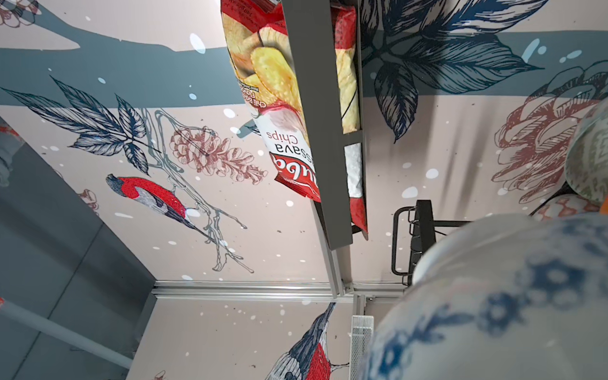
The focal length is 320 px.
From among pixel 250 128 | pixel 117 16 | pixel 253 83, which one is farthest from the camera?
pixel 250 128

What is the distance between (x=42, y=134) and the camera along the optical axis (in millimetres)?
663

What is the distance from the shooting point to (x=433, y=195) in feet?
1.982

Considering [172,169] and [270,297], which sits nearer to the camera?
[172,169]

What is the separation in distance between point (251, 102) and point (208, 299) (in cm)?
71.1

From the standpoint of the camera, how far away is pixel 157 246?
0.879 meters

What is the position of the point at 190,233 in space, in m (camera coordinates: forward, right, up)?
(0.818, -0.261, -0.099)

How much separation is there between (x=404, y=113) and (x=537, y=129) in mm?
211

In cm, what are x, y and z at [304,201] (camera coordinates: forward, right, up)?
(67.9, 0.5, -2.3)

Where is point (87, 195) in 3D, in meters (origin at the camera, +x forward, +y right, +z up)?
(0.772, -0.445, -0.016)

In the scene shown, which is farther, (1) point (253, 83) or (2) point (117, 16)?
(2) point (117, 16)

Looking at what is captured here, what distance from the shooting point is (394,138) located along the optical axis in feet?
1.741

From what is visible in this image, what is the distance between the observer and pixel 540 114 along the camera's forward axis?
1.448 feet

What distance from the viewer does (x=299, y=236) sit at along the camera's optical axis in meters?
0.759

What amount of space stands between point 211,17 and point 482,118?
0.402 m

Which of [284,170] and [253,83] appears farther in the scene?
[284,170]

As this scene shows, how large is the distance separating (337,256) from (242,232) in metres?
0.234

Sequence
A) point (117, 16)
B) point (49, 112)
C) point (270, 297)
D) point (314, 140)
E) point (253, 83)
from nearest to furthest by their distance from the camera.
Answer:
point (314, 140) → point (253, 83) → point (117, 16) → point (49, 112) → point (270, 297)

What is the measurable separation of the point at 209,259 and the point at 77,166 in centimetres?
32.8

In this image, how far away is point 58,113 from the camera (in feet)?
2.040

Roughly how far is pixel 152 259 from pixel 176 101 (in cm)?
51.7

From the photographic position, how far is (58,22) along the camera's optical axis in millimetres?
502

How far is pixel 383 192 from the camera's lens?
2.049ft
